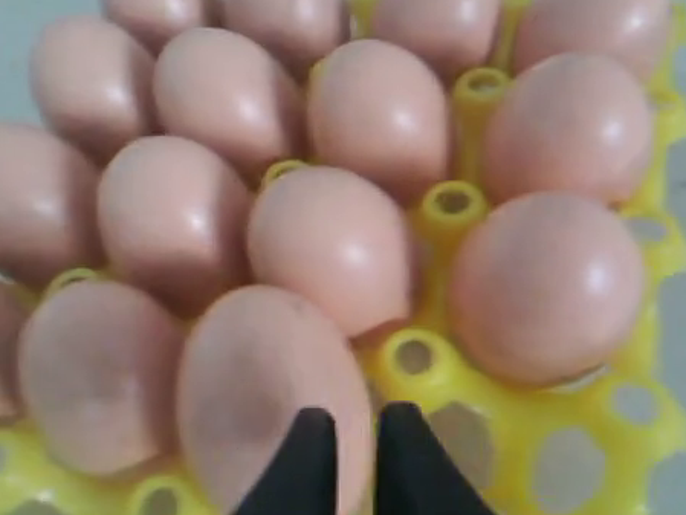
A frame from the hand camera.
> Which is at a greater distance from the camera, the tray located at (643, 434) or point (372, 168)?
Point (372, 168)
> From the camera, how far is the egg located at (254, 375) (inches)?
6.2 in
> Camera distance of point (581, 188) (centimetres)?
18.7 cm
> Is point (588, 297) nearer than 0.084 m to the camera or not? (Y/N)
N
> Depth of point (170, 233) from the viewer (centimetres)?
19.4 cm
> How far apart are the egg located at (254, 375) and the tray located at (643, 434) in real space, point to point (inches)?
3.3 in
